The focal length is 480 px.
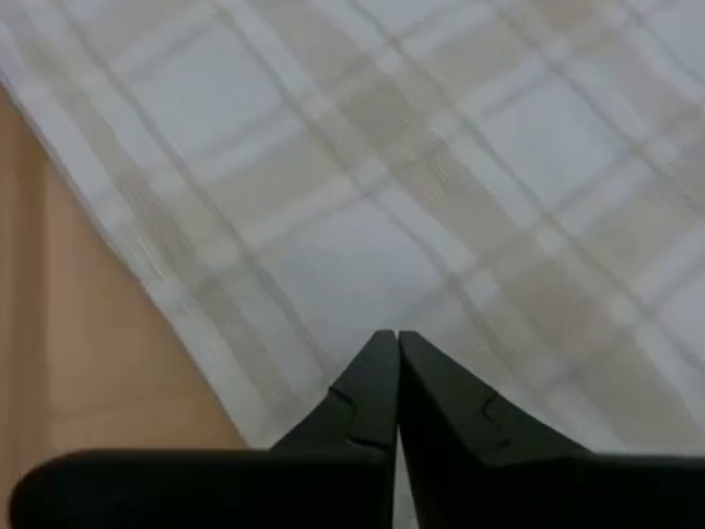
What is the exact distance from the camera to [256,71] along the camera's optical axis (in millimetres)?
152

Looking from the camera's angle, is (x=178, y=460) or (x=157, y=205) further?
(x=157, y=205)

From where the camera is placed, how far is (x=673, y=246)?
144 millimetres

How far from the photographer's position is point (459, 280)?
0.447ft

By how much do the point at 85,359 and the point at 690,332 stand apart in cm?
16.8

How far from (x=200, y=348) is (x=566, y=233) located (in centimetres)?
11.0

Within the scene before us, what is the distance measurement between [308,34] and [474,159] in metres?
0.068

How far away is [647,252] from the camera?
14.3 cm

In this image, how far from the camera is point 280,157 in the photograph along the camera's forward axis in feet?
0.472

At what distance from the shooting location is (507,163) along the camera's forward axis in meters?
0.148

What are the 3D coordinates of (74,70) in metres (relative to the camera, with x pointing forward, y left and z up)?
(0.149, 0.086, 0.060)

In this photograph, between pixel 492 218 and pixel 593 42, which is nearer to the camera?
pixel 492 218

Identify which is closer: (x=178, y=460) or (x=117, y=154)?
(x=178, y=460)

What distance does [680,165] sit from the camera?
15.2cm

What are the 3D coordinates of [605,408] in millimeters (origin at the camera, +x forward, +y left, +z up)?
(128, -68, -39)

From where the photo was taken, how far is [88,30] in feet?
0.505

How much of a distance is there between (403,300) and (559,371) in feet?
0.153

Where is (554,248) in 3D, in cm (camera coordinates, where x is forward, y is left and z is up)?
(14.1, -6.0, 0.5)

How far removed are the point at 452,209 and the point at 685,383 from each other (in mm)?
81

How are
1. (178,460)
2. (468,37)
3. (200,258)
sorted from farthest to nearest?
(468,37), (200,258), (178,460)

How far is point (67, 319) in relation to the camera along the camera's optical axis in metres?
0.127

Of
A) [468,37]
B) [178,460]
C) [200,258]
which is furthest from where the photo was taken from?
[468,37]

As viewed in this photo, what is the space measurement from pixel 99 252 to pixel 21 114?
0.052 metres
